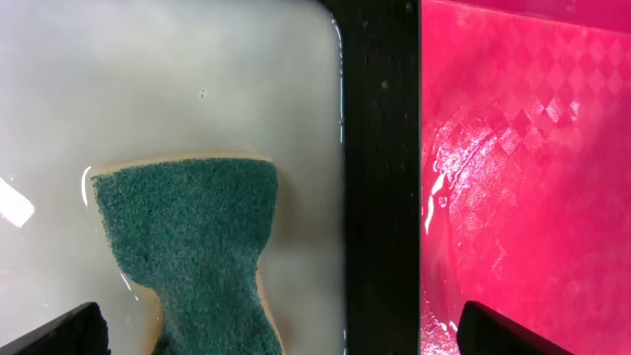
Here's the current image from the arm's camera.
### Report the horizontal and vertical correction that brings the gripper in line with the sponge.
left by 1.1 inches; up by 0.9 inches

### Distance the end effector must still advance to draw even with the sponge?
0.9 inches

